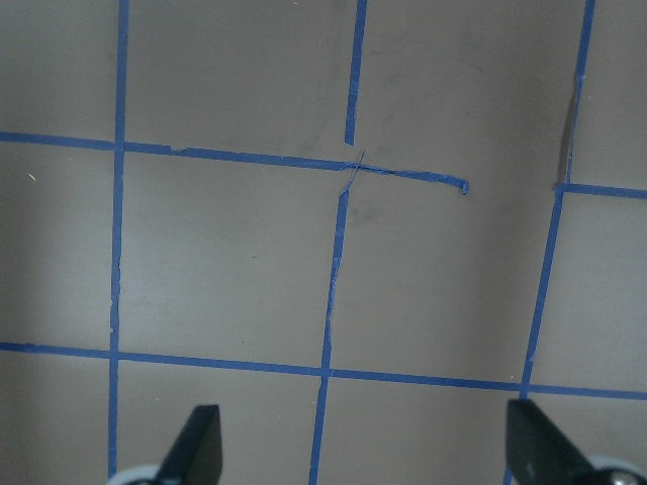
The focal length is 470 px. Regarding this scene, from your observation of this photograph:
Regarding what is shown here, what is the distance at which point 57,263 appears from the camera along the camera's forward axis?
522 millimetres

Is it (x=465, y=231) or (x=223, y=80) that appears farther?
(x=465, y=231)

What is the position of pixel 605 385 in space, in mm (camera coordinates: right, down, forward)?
(335, 169, 559)

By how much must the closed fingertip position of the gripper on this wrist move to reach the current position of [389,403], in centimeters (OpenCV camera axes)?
(6.5, 13.2, 39.8)

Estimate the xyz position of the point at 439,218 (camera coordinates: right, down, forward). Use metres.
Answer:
(0.127, -0.028, 0.521)

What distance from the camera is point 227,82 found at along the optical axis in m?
0.49

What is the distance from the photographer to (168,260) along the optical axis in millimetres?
524

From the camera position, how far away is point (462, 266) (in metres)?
0.53

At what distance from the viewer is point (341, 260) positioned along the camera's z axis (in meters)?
0.53

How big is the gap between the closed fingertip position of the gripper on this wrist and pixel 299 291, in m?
0.37

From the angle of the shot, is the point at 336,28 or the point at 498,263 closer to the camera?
the point at 336,28

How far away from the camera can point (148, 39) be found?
1.586 feet

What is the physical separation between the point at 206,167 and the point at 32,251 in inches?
8.53

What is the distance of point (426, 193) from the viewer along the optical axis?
516mm

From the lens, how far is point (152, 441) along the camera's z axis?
1.841ft

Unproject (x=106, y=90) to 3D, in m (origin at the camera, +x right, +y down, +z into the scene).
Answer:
(-0.229, -0.162, 0.491)

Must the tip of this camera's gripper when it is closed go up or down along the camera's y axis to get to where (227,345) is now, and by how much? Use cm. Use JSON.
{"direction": "down", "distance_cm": 5.9}

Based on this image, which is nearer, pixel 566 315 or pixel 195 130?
pixel 195 130

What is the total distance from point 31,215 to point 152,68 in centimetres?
20.9

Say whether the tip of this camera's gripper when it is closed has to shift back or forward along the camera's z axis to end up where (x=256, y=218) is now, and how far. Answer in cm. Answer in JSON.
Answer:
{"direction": "forward", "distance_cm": 35.7}

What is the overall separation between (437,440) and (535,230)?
10.80 inches

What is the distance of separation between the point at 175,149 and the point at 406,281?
0.29 m

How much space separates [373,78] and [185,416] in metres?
0.44

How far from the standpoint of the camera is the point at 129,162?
0.50 metres

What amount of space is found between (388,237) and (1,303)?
444 millimetres
